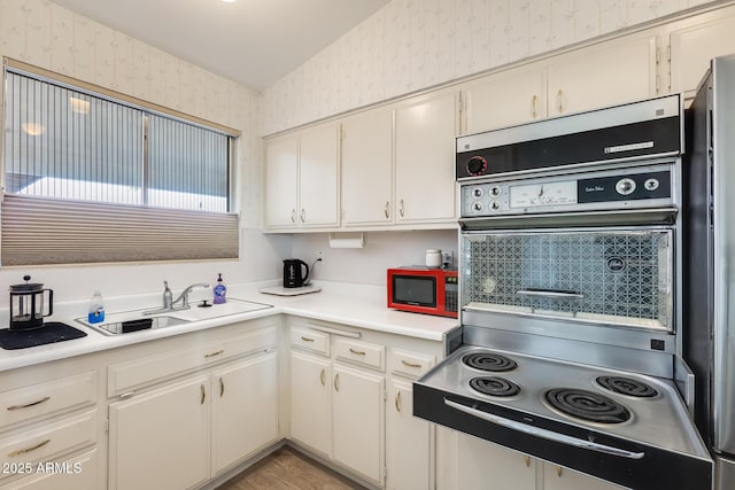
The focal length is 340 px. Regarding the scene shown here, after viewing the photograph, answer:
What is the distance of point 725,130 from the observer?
91cm

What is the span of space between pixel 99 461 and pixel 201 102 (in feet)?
7.48

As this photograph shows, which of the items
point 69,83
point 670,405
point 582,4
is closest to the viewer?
point 670,405

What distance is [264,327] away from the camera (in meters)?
2.15

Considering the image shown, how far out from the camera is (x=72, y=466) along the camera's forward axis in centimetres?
139

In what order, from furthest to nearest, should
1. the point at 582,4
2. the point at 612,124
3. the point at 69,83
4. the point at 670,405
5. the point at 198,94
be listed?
the point at 198,94 → the point at 69,83 → the point at 582,4 → the point at 612,124 → the point at 670,405

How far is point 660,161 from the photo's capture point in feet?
4.03

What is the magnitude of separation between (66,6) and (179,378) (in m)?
2.11

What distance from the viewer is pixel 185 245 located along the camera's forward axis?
2498 mm

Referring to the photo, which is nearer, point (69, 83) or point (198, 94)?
point (69, 83)

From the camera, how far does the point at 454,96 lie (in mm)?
1931

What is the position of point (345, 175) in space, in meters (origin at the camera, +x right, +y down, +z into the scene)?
(-0.16, -0.50, 2.41)

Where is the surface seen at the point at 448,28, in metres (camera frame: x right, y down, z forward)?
(0.47, -1.26, 1.95)

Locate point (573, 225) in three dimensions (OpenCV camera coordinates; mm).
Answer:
(892, -84, 1455)

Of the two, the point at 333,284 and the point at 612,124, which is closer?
the point at 612,124

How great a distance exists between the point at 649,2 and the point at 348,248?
2161mm

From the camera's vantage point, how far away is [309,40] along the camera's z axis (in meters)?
2.41

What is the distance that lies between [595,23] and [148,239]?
280 cm

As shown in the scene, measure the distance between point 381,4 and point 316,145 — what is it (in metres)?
1.02

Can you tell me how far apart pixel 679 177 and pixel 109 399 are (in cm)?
247

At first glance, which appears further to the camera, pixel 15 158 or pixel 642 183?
pixel 15 158

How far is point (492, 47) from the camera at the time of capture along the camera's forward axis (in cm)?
178

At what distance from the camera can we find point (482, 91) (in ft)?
6.01
